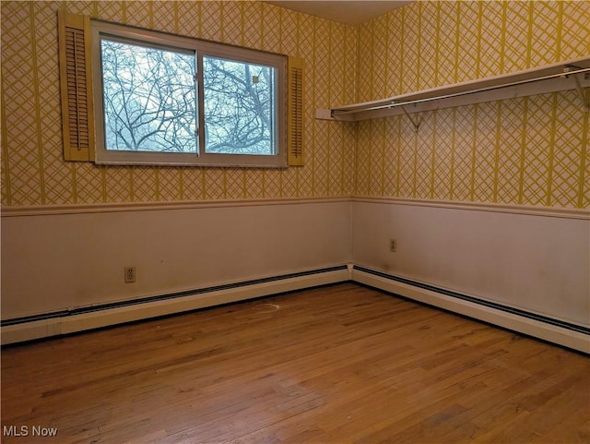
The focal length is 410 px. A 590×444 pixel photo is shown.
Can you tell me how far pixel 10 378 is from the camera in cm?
198

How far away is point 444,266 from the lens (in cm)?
306

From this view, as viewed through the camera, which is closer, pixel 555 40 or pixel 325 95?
pixel 555 40

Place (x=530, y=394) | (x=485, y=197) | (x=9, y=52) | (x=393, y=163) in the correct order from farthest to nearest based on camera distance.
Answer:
1. (x=393, y=163)
2. (x=485, y=197)
3. (x=9, y=52)
4. (x=530, y=394)

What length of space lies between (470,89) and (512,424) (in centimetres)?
194

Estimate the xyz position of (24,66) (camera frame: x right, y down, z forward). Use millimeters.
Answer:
(-1547, -891, 2332)

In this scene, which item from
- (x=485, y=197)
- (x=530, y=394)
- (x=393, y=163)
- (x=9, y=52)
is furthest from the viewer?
(x=393, y=163)

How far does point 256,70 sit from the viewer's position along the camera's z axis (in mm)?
3215

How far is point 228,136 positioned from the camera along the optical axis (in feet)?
10.2

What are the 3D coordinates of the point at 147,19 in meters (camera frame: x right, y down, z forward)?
(-0.97, -1.33, 2.68)

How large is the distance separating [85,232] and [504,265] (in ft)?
8.89

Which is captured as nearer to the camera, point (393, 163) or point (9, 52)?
point (9, 52)

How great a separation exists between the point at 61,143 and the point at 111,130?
1.01ft

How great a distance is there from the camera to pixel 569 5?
89.0 inches

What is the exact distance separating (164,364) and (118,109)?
1.64 m

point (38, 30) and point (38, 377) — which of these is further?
point (38, 30)

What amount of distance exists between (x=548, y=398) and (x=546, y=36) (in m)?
1.97

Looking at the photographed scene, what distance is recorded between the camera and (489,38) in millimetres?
2648

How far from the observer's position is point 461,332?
2.56 m

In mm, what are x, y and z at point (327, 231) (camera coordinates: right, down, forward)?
(297, 84, 3707)

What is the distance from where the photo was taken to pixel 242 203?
318cm

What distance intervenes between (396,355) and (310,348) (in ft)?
1.57

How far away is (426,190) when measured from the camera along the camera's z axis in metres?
3.16
